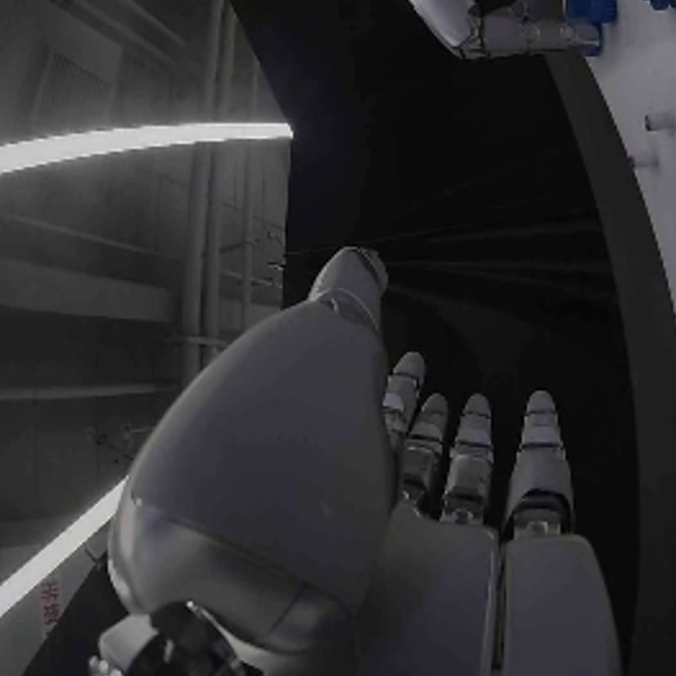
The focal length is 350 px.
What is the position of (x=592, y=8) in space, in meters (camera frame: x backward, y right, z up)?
(-0.169, 0.189, 0.180)

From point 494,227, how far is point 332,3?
984 millimetres

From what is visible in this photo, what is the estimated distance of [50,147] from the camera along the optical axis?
1.017m

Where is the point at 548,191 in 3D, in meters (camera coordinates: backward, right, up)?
(-0.841, 0.588, 0.307)

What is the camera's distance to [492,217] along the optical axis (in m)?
0.937

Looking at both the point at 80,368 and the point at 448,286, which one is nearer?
the point at 448,286

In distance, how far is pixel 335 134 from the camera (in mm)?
1461

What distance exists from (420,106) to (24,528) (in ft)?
9.409

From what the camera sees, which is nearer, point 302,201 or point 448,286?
point 448,286

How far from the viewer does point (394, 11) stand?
1.123 m

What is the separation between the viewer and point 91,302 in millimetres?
1622

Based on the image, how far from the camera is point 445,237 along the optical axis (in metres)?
1.026

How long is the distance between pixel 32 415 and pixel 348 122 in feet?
7.464

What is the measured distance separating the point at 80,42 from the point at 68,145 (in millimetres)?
1464

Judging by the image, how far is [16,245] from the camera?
1.468 meters

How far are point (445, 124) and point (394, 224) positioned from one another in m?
0.350

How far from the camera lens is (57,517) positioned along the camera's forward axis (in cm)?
179.0

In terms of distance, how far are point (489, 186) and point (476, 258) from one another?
0.663ft

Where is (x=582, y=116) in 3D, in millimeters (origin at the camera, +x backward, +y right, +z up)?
(-297, 268, 181)

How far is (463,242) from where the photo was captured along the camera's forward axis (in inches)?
38.45

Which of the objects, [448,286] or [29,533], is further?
[29,533]
